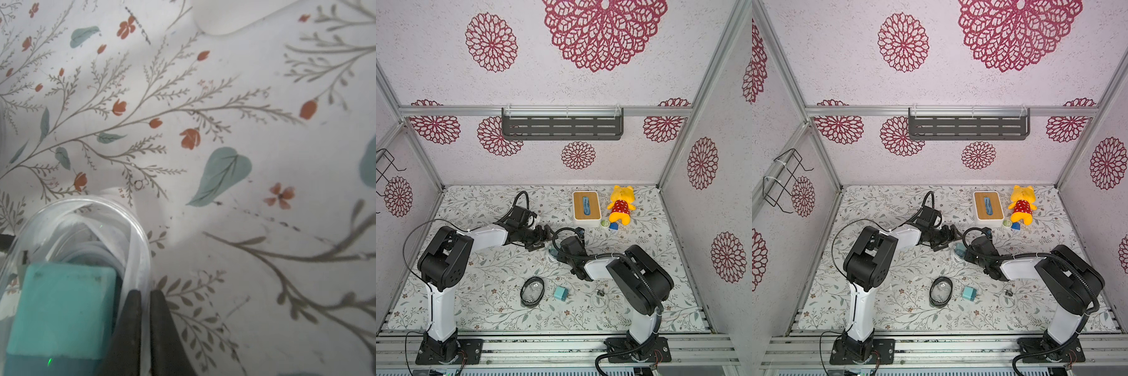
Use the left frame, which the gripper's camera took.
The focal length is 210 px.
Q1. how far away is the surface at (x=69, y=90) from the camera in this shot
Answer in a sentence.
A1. The surface at (x=69, y=90) has a depth from the camera of 15 cm.

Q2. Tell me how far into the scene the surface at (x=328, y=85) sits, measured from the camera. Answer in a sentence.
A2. The distance between the lens and the surface at (x=328, y=85) is 11 cm.

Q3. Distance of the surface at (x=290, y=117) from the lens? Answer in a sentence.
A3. Relative to the camera, the surface at (x=290, y=117) sits at a depth of 11 cm.

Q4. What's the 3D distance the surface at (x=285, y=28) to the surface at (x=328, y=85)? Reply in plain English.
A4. Straight-line distance, the surface at (x=285, y=28) to the surface at (x=328, y=85): 4 cm.

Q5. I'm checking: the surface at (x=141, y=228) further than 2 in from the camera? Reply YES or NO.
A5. YES

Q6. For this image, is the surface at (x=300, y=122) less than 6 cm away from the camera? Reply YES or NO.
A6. NO

